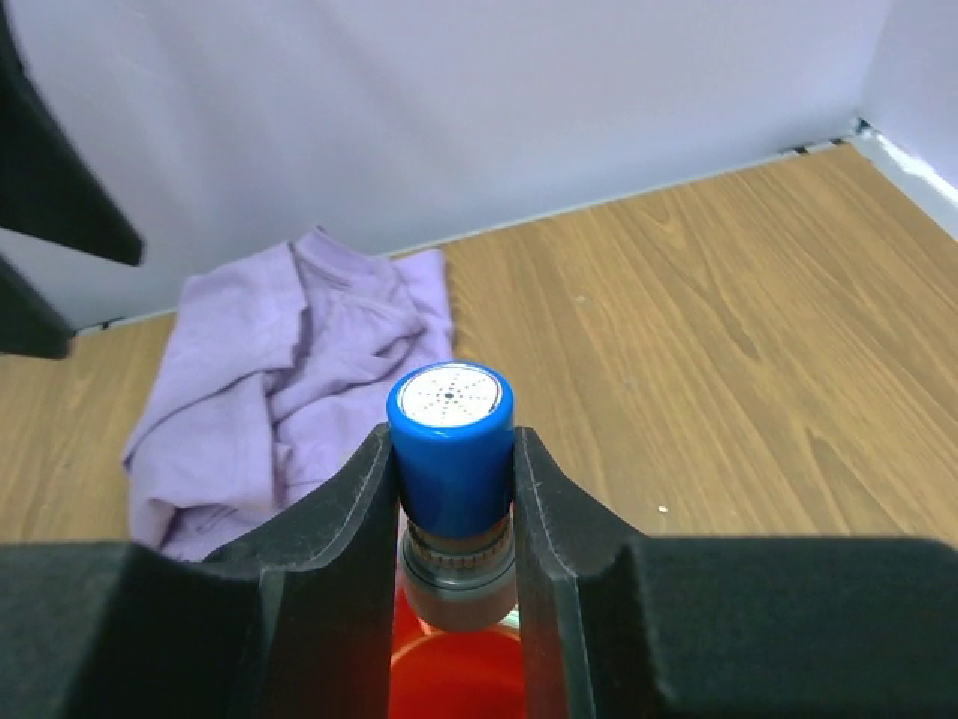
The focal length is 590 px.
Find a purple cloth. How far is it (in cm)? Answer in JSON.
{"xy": [294, 340], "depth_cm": 35.5}
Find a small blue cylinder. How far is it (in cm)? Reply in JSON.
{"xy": [451, 408], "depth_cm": 12.2}
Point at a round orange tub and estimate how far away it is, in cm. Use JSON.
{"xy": [446, 674], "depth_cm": 16.9}
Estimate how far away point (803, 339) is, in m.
0.339
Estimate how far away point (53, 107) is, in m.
0.393
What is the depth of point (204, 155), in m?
0.433
